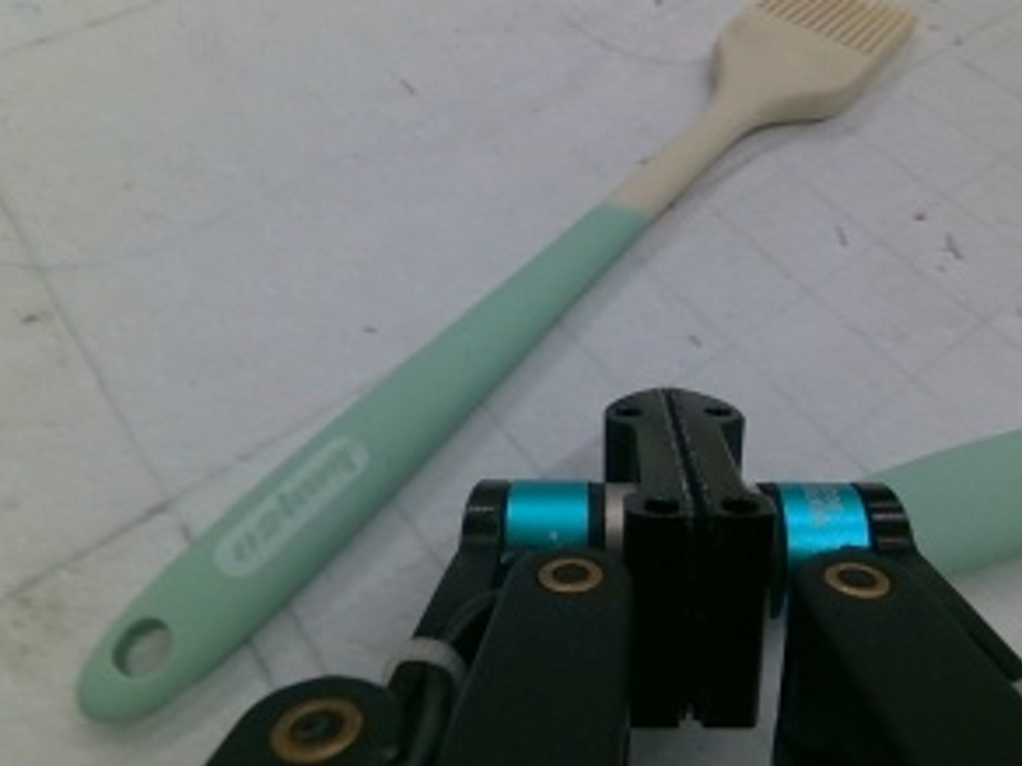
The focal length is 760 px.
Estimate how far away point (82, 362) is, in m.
0.12
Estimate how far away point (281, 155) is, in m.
0.15
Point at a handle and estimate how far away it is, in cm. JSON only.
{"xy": [278, 533], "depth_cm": 10.3}
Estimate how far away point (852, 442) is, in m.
0.12
